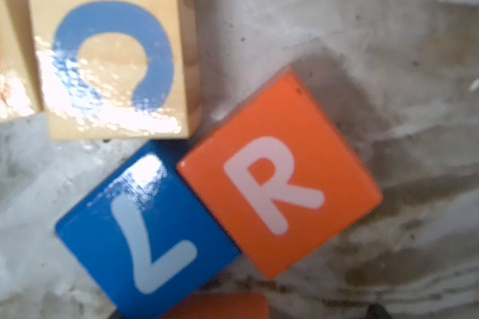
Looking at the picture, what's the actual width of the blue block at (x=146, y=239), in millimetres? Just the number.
29
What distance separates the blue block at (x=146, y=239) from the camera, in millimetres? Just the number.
82
